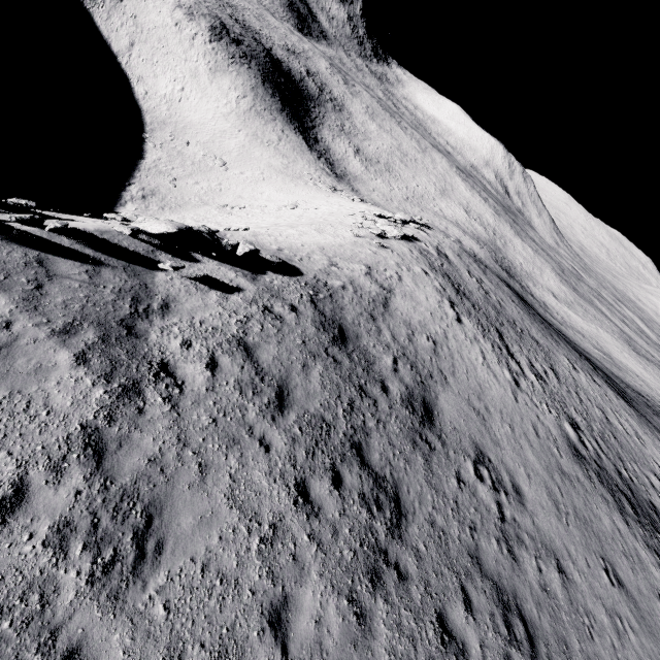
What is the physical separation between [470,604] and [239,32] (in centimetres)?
10079

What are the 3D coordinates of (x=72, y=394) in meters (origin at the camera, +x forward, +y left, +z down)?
(6.12, 4.77, 1.19)

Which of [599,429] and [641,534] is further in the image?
[599,429]

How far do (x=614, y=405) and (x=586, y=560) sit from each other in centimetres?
2058

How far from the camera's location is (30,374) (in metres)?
5.99

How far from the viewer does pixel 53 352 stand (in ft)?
21.2

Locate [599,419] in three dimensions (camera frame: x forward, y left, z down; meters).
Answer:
(21.98, -17.97, 5.94)

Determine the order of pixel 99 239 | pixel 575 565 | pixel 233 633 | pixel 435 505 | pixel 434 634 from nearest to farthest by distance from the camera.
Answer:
pixel 233 633
pixel 434 634
pixel 435 505
pixel 99 239
pixel 575 565

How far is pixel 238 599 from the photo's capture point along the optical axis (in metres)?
5.44

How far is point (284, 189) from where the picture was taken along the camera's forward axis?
5141 centimetres

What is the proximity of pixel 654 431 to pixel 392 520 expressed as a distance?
110 feet

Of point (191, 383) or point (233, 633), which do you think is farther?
point (191, 383)

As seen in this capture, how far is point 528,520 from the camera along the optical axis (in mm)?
10938

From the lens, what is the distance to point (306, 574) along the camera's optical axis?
6234mm

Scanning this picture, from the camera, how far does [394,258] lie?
72.0 ft

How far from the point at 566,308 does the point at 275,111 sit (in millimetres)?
78141

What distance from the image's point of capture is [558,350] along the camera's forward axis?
2825cm

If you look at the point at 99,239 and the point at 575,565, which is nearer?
the point at 99,239

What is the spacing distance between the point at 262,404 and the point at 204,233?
7.60 metres

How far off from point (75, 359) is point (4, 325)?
1377 mm

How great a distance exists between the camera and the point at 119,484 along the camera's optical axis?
5570mm

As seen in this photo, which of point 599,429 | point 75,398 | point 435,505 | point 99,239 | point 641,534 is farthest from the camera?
point 599,429

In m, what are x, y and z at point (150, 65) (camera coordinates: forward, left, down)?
(58.53, 31.92, -46.92)
